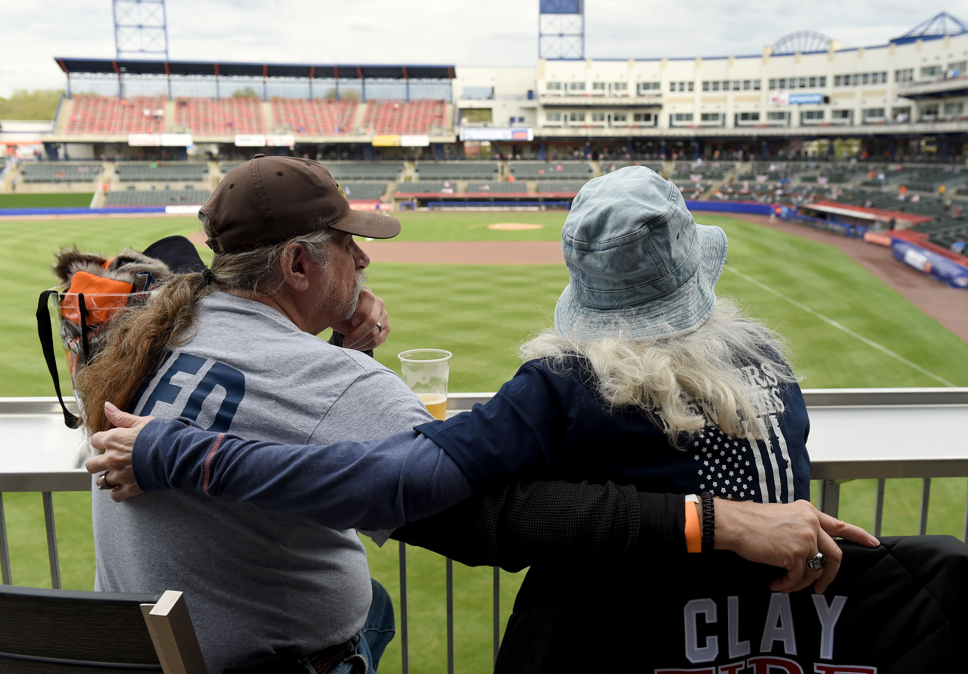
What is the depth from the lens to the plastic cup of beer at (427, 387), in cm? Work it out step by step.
Edge pixels: (437, 349), (437, 419)
Actual size parallel to the image plane ≈ 20.6 cm
Size in pixels = 419 − 349 = 70 px
Focal length ≈ 670 px
Depth = focal length × actual size / size in pixels = 670 × 20.6 / 70 = 197.2 cm
